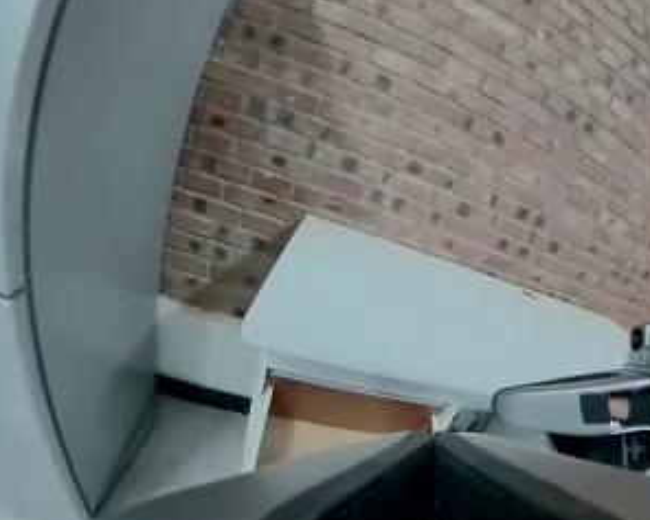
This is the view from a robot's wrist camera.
<question>Of the drawer at [330, 424] and the surface at [420, 343], which has the smaller depth?</question>
<answer>the surface at [420, 343]</answer>
<question>How far back from the surface at [576, 417] is the surface at [558, 73] along the optical axis? No need to be exact. Say it as you would aloud.</question>
<answer>sixty-two centimetres</answer>
<question>Is distance camera to the surface at [328, 152] smaller than 200 centimetres?</question>
<answer>yes</answer>
<question>how far away is the surface at [266, 507] from the camera in this shot
No need to be exact. Say it as you would aloud.</question>
<answer>six centimetres</answer>
<question>Which one is closer up, the surface at [622, 479] or the surface at [611, 14]?</question>
<answer>the surface at [622, 479]</answer>
<question>How far is it from the surface at [611, 14] over to the drawer at [330, 424]? No need to be exact. Say it as you would aloud.</question>
<answer>one hundred forty-two centimetres</answer>
